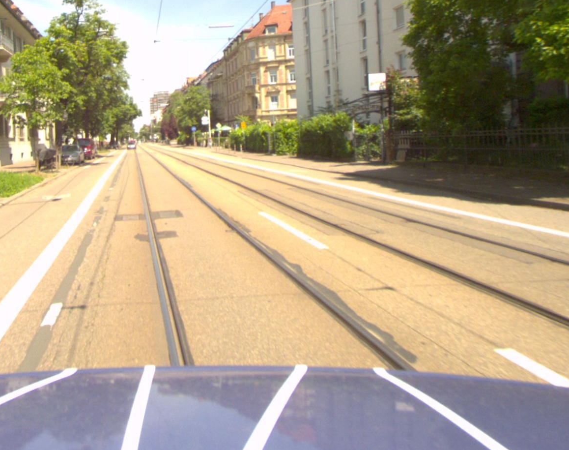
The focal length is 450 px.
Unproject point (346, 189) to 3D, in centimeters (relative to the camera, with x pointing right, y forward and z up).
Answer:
(156, 1378, 105)

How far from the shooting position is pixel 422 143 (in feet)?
72.5

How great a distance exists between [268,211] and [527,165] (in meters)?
9.77

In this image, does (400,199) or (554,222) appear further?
(400,199)

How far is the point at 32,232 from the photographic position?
26.4ft

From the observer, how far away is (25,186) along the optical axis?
46.6ft

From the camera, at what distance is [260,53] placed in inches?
2484

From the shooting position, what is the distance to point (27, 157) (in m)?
32.1

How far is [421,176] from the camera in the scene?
54.8 feet

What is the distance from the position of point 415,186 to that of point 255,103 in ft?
177

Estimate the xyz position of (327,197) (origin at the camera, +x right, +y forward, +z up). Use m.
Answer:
(0.93, 11.96, 0.71)

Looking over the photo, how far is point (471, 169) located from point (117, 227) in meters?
13.0

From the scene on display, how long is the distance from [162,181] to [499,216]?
1055cm

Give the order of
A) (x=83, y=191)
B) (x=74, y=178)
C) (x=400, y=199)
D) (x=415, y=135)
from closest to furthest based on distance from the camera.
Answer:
1. (x=400, y=199)
2. (x=83, y=191)
3. (x=74, y=178)
4. (x=415, y=135)

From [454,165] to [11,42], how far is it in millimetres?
25850

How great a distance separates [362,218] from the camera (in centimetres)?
921

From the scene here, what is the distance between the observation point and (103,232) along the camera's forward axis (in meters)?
7.90

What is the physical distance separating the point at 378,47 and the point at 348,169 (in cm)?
1559

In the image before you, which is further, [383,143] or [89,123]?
[89,123]

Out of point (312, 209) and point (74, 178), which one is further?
point (74, 178)

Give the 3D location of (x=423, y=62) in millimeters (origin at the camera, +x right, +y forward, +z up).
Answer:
(4276, 15770, 5324)

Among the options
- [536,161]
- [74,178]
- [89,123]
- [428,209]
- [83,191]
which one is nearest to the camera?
[428,209]

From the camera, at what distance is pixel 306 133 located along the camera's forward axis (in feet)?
98.3
